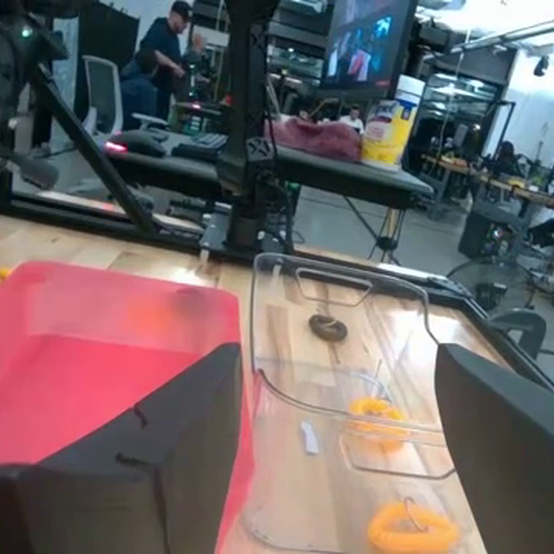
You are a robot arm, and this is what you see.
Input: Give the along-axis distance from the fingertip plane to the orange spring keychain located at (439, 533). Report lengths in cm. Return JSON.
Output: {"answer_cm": 14.4}
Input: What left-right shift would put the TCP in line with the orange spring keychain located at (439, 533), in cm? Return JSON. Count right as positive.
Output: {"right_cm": 8.0}
